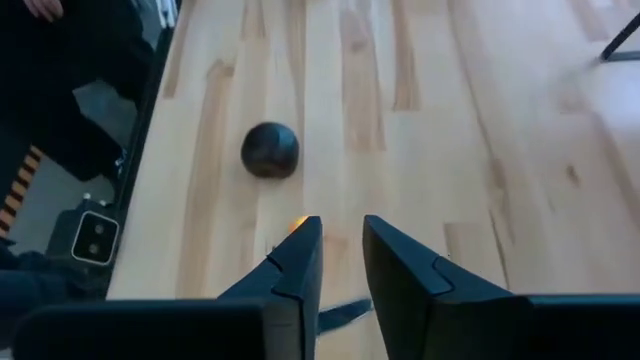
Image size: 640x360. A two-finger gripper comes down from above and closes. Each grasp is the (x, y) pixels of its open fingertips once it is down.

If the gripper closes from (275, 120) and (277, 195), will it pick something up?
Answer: Yes

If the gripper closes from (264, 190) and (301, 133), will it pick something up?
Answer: Yes

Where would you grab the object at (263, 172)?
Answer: [[236, 172], [307, 140]]

